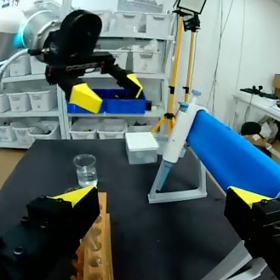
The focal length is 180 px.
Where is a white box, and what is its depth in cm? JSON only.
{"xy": [142, 145], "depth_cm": 61.4}
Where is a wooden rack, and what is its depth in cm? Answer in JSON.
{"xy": [96, 267], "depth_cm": 18.6}
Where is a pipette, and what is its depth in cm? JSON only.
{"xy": [172, 144], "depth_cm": 33.9}
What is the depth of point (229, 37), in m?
2.388
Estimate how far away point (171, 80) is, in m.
1.800
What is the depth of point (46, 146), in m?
0.644
